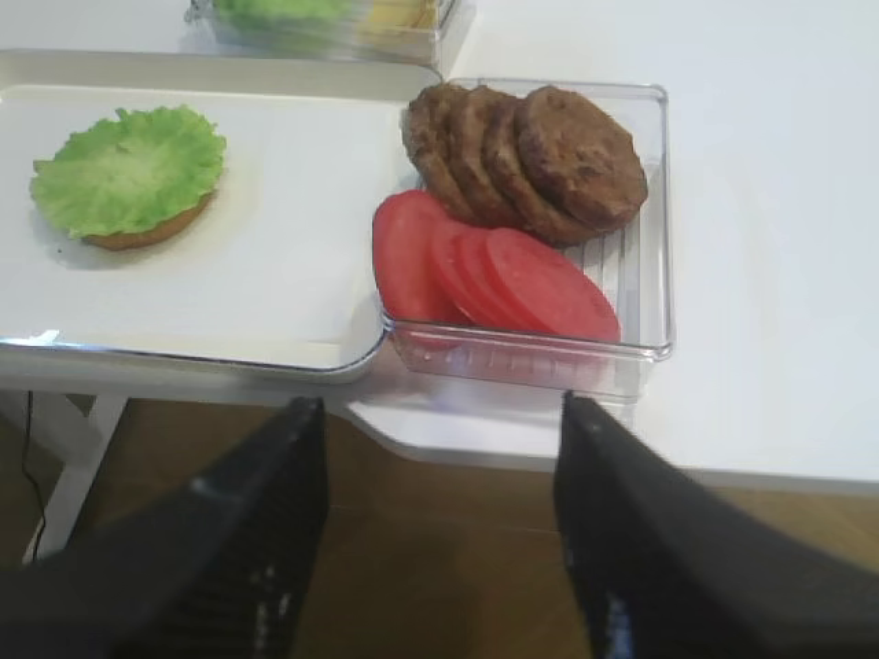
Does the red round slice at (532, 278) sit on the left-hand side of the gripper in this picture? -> no
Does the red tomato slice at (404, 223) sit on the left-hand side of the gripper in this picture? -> yes
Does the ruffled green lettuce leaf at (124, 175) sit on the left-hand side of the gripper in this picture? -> yes
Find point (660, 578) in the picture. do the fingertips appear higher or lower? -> higher
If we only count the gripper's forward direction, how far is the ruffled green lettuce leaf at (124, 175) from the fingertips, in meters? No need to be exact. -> 0.32 m
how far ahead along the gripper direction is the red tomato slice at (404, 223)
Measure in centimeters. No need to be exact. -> 21 cm
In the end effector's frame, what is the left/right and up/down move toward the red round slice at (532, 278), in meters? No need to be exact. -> right 0.05 m, then down 0.04 m
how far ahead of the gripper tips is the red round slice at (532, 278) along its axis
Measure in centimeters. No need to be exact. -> 21 cm
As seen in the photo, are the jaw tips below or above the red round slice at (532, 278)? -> below
